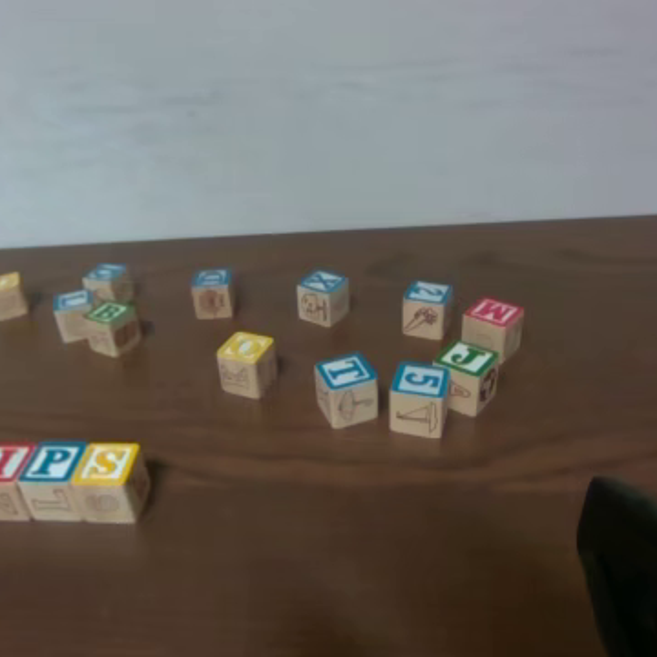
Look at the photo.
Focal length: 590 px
Input: How far do I shift left or right to line up with the cube at column 420, row 385?
Options: 0.087 m to the left | 0.087 m to the right
Output: 0.087 m to the right
Input: What is the depth gap between the gripper fingertips and the cube at column 420, row 385, along the approach direction only?
Options: 0.222 m | 1.026 m | 0.478 m
Output: 0.222 m
